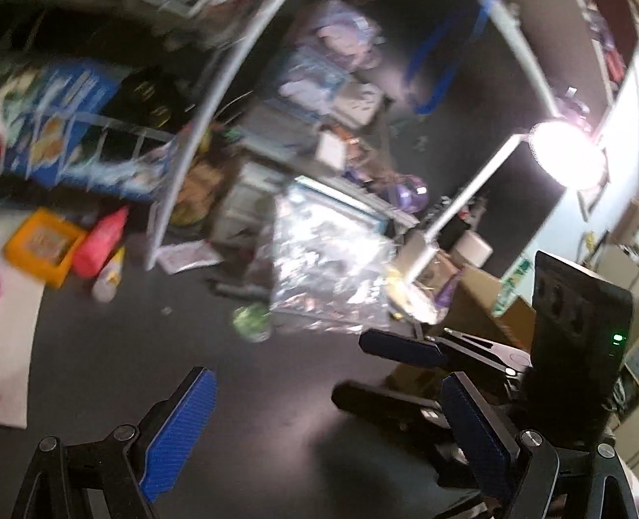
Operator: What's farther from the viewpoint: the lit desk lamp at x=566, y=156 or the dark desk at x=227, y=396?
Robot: lit desk lamp
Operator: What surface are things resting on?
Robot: They are on a dark, smooth tabletop.
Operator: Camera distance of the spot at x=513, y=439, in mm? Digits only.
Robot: 62
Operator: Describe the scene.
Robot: A cluttered workspace is seen at a tilt, with shelves and assorted bags and boxes around a dark surface. A bright lamp shines at the upper right, and small colorful items sit on the left. Black gripper parts reach in along the bottom.
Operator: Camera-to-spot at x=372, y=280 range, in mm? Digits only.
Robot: 462
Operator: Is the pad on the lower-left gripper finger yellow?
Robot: No, it's blue.
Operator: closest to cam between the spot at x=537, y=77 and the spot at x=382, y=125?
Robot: spot at x=537, y=77
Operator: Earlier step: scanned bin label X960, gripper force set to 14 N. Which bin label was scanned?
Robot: X960
